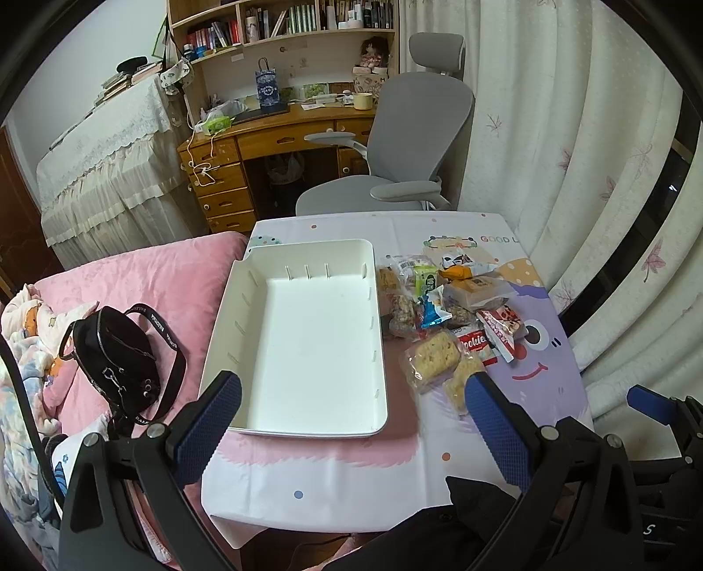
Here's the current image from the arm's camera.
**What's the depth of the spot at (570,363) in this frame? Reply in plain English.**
The spot at (570,363) is at a depth of 37.9 centimeters.

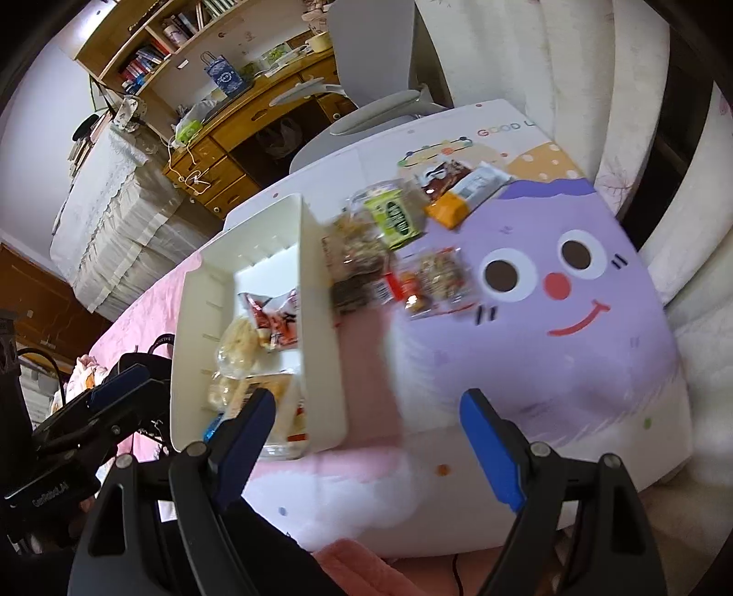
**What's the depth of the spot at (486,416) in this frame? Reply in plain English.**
The spot at (486,416) is at a depth of 9.0 centimeters.

